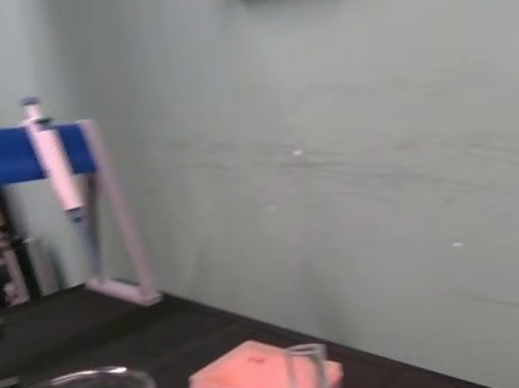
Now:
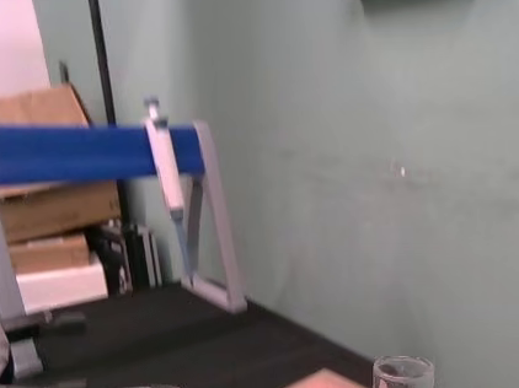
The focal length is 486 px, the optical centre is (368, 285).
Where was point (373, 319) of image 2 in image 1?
[287, 297]
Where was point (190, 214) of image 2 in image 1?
[89, 213]
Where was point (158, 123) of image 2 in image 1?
[39, 124]
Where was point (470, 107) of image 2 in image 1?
[351, 87]
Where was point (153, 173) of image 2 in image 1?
[39, 176]
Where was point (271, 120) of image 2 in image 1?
[157, 112]
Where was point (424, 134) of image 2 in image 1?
[312, 115]
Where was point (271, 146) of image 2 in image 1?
[160, 138]
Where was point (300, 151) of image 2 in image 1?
[192, 141]
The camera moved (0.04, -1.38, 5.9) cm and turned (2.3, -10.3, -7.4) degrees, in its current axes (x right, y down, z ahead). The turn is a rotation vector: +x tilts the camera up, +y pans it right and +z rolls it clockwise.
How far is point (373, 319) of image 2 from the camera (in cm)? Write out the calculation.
In image 1: (287, 297)
Lens distortion: small
Corrected for the turn = (287, 297) rotated by (-2.3, 10.3, 7.4) degrees = (373, 311)
Parallax in y = 311 - 319 = -8 px, too small to triangulate
Estimated depth ≈ 101.2 cm
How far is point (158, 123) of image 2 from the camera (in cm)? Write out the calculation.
In image 1: (39, 124)
Lens distortion: small
Corrected for the turn = (39, 124) rotated by (-2.3, 10.3, 7.4) degrees = (176, 128)
Parallax in x = 176 - 158 = 18 px
Pixels from centre = 176 - 368 = -192 px
Depth = (focal length * move right - pixels from centre * move ahead) / parallax = (486 * 0.04 - (-192) * 5.9) / 18 = (19.44 - (-1132.8)) / 18 = 1152.24 / 18 = 64.0 cm
